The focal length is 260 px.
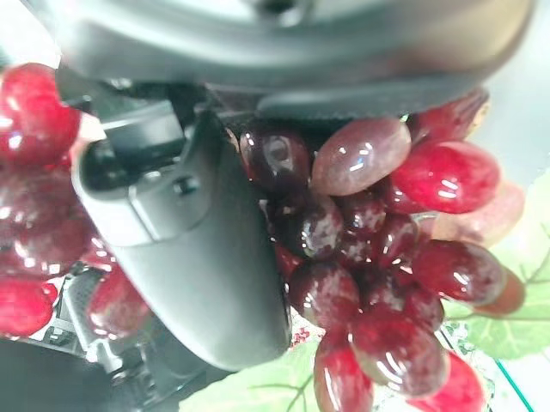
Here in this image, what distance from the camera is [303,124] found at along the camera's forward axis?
0.243 feet

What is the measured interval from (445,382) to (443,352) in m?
0.013

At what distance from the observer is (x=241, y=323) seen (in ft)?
0.230

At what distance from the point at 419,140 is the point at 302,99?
0.169 feet

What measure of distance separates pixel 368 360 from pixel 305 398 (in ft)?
0.114

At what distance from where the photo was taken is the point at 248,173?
0.248ft

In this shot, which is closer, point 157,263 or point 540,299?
point 157,263

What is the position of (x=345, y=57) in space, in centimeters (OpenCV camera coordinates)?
(1.2, -2.5, 4.2)

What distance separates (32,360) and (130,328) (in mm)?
42

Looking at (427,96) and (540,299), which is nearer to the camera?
(427,96)

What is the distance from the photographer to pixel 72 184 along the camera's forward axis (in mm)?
80

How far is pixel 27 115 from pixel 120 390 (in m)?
0.126

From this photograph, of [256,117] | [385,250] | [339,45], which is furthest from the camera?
[385,250]

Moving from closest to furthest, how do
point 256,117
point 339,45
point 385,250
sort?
point 339,45, point 256,117, point 385,250

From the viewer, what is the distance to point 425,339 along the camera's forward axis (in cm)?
7.5

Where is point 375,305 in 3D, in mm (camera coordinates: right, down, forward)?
(35, 31, 88)

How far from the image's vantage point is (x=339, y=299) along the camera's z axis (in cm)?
8.4

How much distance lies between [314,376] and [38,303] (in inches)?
3.79

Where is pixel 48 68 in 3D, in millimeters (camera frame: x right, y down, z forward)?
(-65, -42, 74)

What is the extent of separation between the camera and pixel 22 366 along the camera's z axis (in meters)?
0.094

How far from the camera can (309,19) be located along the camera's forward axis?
36mm

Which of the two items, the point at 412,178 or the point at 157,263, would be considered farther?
the point at 412,178

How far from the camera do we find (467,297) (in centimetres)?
8.4
